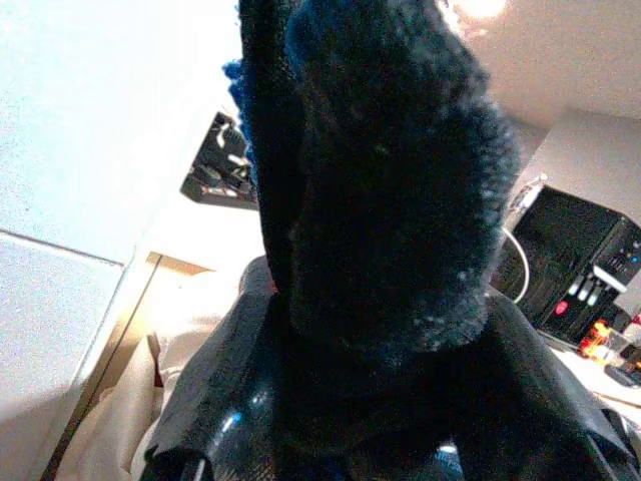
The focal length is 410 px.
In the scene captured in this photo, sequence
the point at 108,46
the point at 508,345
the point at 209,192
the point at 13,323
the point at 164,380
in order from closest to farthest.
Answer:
1. the point at 508,345
2. the point at 108,46
3. the point at 13,323
4. the point at 164,380
5. the point at 209,192

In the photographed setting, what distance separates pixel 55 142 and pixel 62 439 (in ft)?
0.854

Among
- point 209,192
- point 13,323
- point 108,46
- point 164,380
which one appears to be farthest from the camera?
point 209,192

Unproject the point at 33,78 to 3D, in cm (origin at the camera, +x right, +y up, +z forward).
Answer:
(-14.4, 8.1, 19.7)

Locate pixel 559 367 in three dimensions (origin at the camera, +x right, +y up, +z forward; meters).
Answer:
(0.036, -0.019, 0.062)

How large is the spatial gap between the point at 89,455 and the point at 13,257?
0.185 metres

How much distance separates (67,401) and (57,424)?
0.078ft

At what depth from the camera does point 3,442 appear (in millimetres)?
292

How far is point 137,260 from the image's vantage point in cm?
27.3

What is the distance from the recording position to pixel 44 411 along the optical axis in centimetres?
29.6

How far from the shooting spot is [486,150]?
0.053m

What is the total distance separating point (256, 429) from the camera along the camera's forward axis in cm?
6.1

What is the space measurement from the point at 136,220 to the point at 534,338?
9.77 inches

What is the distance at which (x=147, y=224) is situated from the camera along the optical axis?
26.4 centimetres

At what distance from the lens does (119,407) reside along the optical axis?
1.085ft

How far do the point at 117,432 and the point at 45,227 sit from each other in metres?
0.177

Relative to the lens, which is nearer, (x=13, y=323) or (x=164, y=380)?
(x=13, y=323)

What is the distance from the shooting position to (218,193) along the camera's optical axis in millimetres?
690

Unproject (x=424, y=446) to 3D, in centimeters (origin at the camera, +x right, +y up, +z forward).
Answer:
(1.9, -3.9, 7.7)

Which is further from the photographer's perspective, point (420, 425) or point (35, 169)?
point (35, 169)

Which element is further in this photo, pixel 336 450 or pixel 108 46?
pixel 108 46

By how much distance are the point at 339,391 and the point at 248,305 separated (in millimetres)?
22

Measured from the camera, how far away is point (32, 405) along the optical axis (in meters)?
0.288
